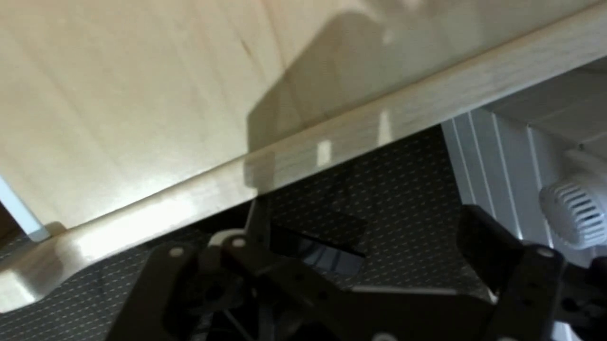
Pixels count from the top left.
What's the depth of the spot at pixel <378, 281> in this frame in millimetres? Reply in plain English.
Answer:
In this image, the depth of the spot at pixel <378, 281> is roughly 1053 mm.
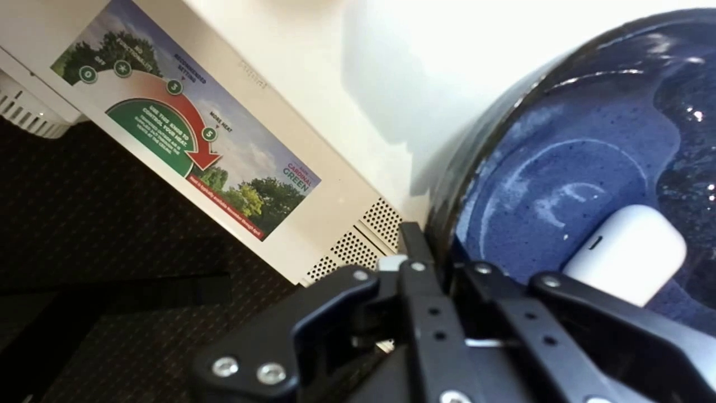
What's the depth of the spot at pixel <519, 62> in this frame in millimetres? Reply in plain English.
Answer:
In this image, the depth of the spot at pixel <519, 62> is roughly 191 mm.
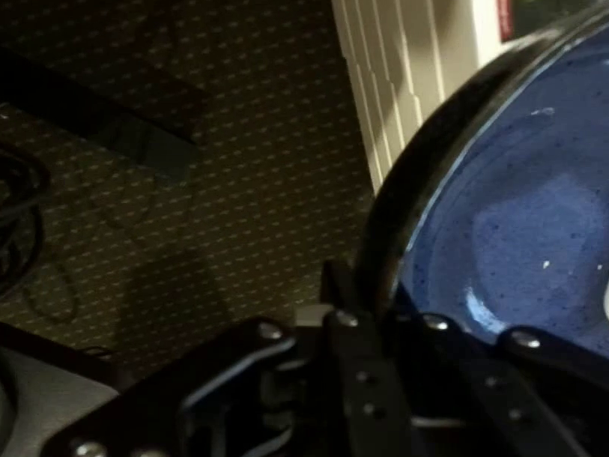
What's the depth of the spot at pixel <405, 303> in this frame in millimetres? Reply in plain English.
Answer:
In this image, the depth of the spot at pixel <405, 303> is roughly 143 mm.
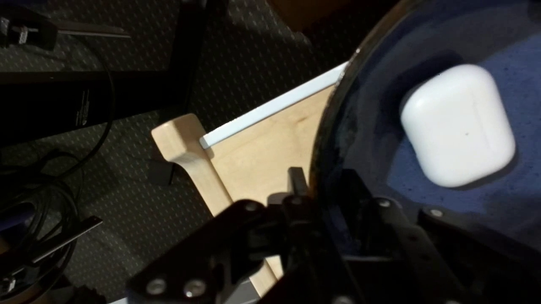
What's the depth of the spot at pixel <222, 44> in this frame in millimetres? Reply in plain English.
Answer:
In this image, the depth of the spot at pixel <222, 44> is roughly 913 mm.
